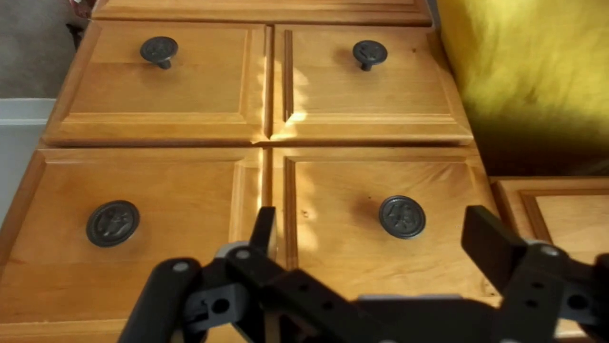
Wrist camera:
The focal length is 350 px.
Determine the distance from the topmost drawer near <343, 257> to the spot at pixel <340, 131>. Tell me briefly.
Just about 111 mm.

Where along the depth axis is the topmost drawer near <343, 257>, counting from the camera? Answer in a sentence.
That's 232 mm.

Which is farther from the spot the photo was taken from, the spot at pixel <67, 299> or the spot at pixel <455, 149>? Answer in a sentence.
The spot at pixel <455, 149> is further away.

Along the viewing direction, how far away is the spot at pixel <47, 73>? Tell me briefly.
881 mm from the camera.

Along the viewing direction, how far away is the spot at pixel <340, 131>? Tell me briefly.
Depth: 294 mm.

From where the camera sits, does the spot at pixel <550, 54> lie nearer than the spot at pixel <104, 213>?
No

